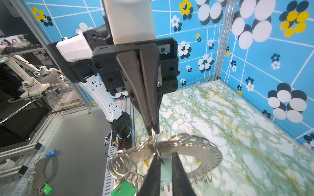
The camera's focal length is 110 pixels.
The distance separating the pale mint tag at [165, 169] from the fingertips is 24 mm.
